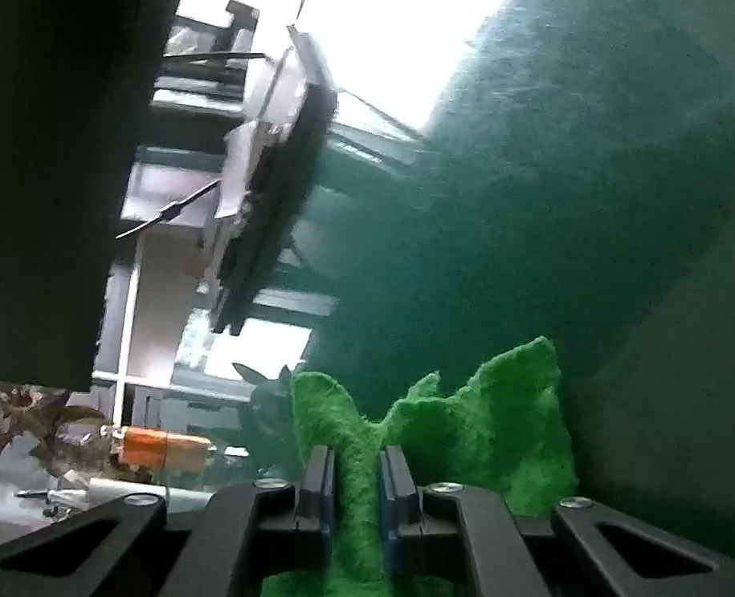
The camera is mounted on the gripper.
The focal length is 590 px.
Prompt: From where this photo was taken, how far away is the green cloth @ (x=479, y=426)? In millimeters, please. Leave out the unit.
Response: 124

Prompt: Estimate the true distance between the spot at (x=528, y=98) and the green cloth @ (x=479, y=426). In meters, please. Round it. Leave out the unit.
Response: 0.10

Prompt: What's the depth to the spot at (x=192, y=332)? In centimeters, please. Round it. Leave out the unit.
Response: 63

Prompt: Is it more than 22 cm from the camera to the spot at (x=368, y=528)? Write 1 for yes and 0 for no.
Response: 0

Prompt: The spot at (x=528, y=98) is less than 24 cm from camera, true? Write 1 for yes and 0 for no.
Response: 1

